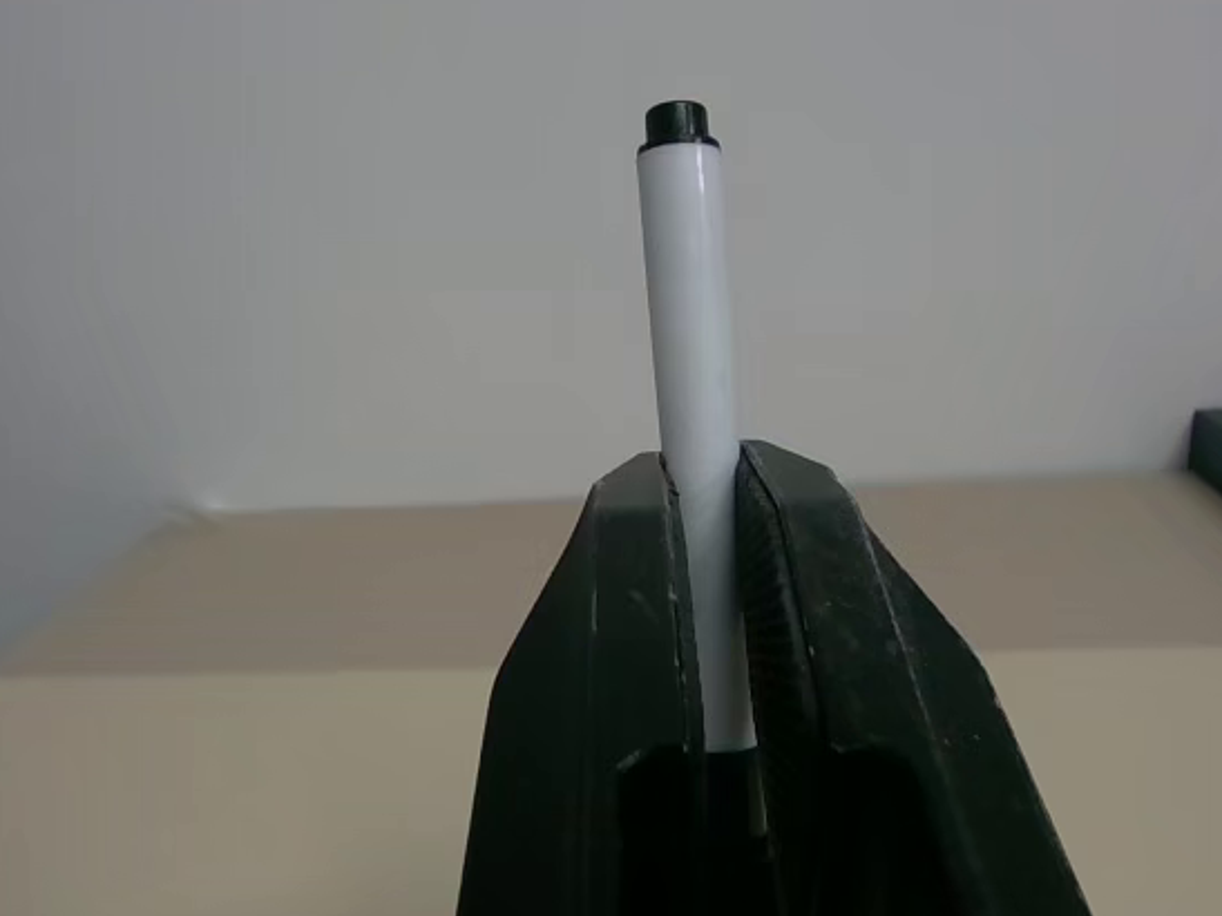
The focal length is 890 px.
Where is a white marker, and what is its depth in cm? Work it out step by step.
Location: (680, 161)
Edge pixels: (675, 101), (715, 750)
Span in pixels = sqrt((715 - 675)**2 + (750 - 101)**2) = 650 px
True span ~ 6.7 cm
Distance = focal length * true span / span in pixels = 890 * 6.7 / 650 = 9.2 cm
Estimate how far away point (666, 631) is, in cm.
6.4
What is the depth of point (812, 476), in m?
0.084
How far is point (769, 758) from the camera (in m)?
0.068
